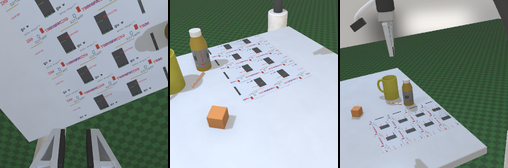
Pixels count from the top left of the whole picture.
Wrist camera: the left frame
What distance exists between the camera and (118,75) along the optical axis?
1.385 ft

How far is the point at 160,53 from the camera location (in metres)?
0.401

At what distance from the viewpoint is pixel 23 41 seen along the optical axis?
383mm

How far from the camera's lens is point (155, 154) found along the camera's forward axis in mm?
1742

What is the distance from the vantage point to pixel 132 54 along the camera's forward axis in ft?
1.314

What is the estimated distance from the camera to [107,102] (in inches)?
17.82

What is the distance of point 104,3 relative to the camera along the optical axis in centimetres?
35.5

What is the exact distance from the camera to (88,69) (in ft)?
1.359
